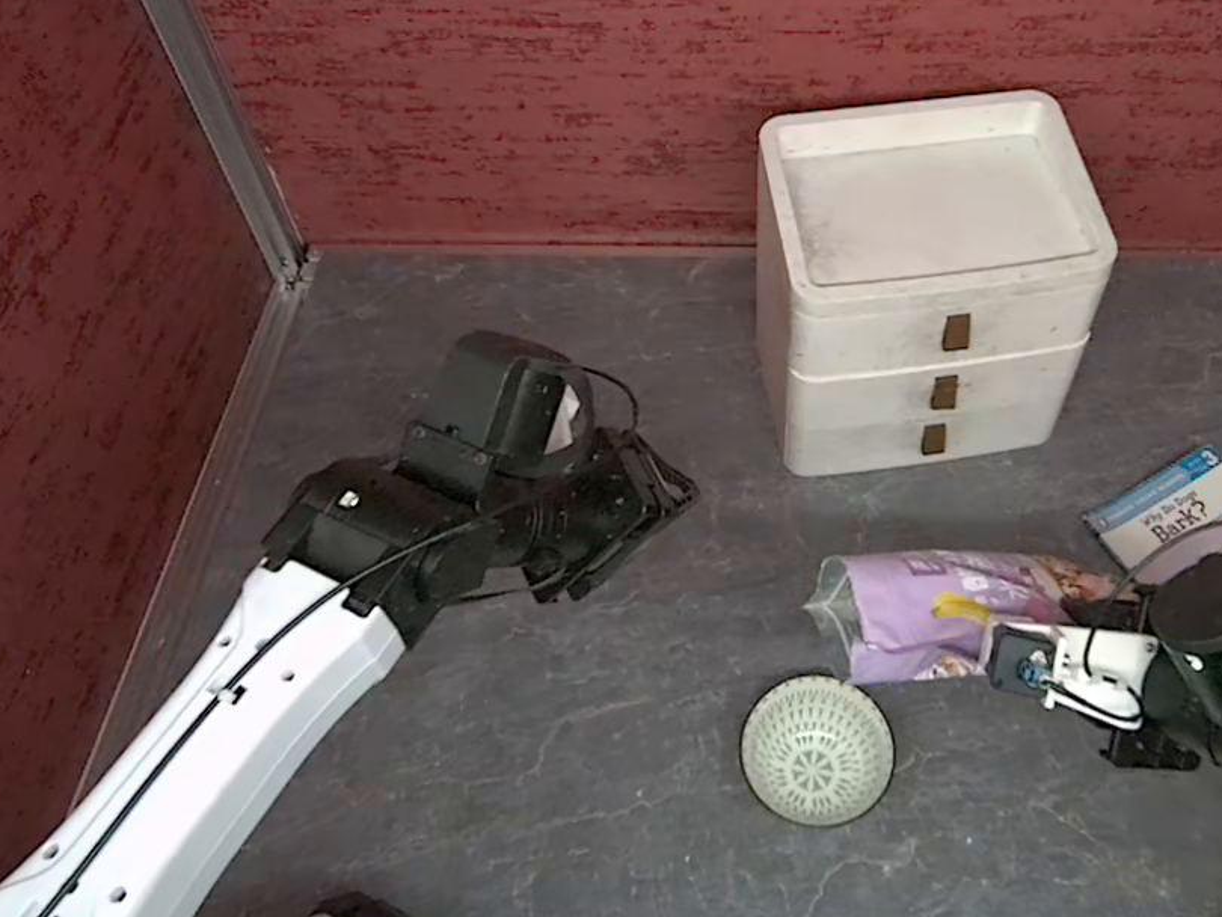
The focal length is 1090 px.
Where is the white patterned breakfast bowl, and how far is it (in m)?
(816, 750), 0.870 m
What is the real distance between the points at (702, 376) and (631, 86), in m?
0.300
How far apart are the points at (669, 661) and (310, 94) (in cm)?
67.0
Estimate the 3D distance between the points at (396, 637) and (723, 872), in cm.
44.1
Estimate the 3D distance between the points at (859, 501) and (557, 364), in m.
0.513
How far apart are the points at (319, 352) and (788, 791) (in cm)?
66.4
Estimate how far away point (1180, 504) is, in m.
1.009
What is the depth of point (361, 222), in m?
1.237
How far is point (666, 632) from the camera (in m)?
0.945
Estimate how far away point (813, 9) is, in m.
1.024
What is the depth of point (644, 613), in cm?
95.6
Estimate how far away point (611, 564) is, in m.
0.666
